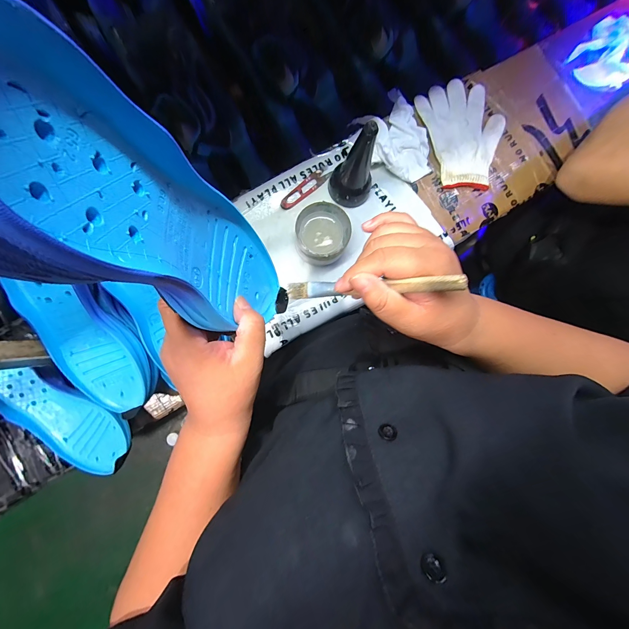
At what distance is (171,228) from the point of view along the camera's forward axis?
6.31 inches

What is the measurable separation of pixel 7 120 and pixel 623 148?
597 millimetres

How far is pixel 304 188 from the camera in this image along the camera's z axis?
0.469 meters

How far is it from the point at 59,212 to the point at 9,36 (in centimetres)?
4.8

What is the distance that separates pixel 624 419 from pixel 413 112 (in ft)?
1.708

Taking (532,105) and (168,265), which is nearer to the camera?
(168,265)

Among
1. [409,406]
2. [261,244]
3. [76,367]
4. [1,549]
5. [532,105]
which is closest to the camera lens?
[409,406]

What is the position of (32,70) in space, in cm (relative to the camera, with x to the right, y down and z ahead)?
(-9.0, -7.8, 9.0)

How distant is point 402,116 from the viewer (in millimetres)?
491

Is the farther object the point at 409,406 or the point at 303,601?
the point at 409,406

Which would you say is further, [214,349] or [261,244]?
[261,244]

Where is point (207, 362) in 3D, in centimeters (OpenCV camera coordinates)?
(-7.9, 3.5, 20.9)

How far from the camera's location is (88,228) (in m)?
0.112

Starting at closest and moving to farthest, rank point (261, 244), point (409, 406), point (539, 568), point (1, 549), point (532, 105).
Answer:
1. point (539, 568)
2. point (409, 406)
3. point (261, 244)
4. point (532, 105)
5. point (1, 549)

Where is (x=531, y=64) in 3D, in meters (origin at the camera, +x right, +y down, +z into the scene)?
(0.408, -0.470, 0.531)

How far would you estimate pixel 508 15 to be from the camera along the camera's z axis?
644 millimetres

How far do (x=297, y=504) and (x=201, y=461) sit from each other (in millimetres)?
107

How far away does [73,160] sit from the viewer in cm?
10.7

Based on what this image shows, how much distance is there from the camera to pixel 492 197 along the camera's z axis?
1.661 ft

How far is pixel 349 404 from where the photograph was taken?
20.0 cm

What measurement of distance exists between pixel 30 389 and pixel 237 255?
40.9 centimetres

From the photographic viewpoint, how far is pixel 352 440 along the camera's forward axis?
0.602 ft

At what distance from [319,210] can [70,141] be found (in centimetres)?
34.4
